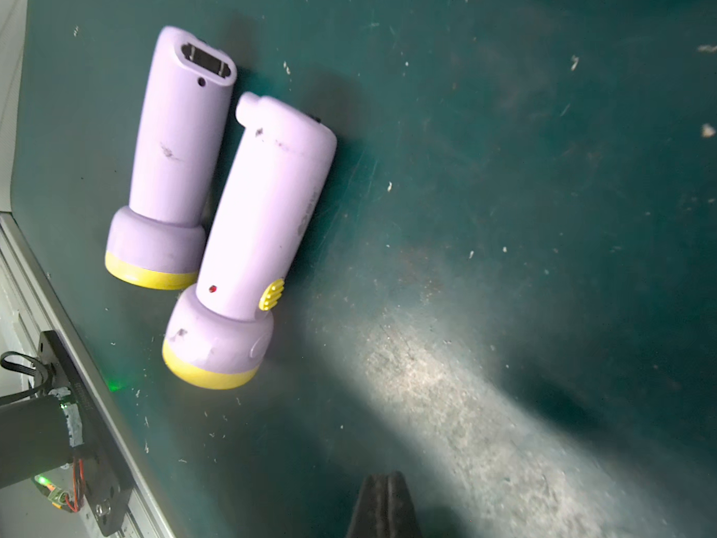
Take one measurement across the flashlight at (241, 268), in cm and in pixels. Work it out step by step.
Actual span ~ 11.9 cm
Edges: (204, 387), (292, 108)
Apparent span = sqrt((292 - 204)**2 + (387 - 108)**2) = 293 px
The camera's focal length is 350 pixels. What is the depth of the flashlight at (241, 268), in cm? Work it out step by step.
Depth = focal length * actual span / apparent span = 350 * 11.9 / 293 = 14.2 cm
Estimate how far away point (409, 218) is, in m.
0.143
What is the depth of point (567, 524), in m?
0.118
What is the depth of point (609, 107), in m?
0.106
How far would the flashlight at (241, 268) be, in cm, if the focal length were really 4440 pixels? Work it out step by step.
Depth = focal length * actual span / apparent span = 4440 * 11.9 / 293 = 180.3 cm
